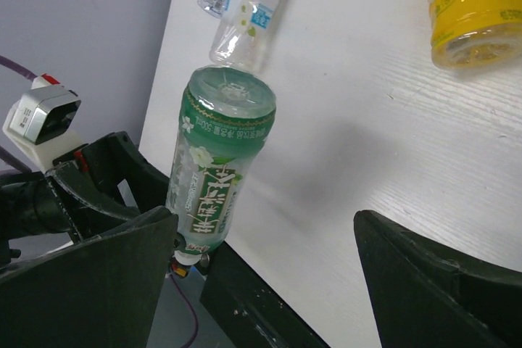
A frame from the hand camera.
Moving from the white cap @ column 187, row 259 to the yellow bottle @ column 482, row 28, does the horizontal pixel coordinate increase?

Yes.

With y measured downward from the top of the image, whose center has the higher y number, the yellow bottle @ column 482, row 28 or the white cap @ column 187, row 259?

The white cap.

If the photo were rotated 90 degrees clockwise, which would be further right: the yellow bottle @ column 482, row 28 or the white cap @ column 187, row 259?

The yellow bottle.

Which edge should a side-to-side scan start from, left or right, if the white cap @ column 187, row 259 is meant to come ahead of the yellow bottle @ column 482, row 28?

Left.

